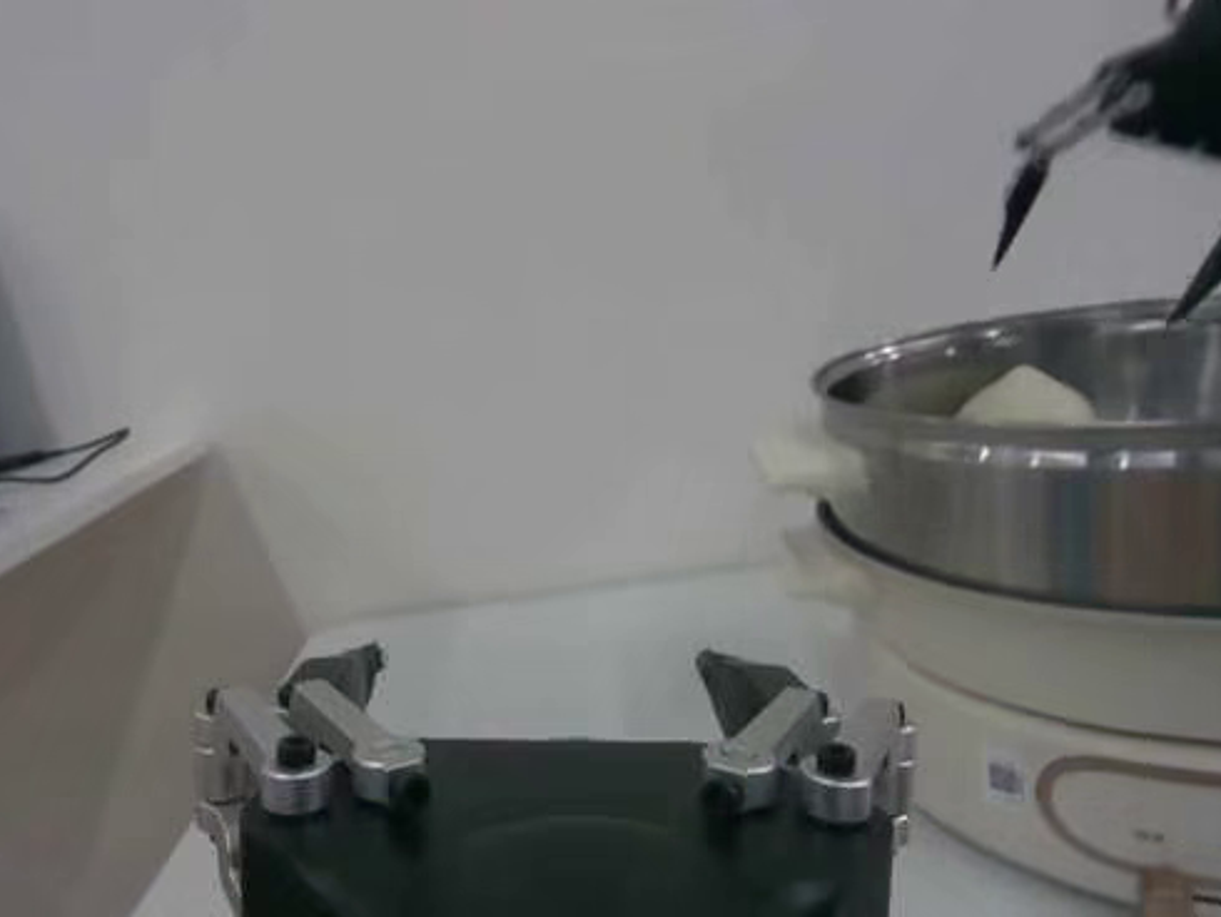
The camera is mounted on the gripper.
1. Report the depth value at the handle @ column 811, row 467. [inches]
The handle @ column 811, row 467 lies at roughly 16.0 in from the camera.
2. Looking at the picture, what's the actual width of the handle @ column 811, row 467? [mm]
The physical width of the handle @ column 811, row 467 comes out to 50 mm.
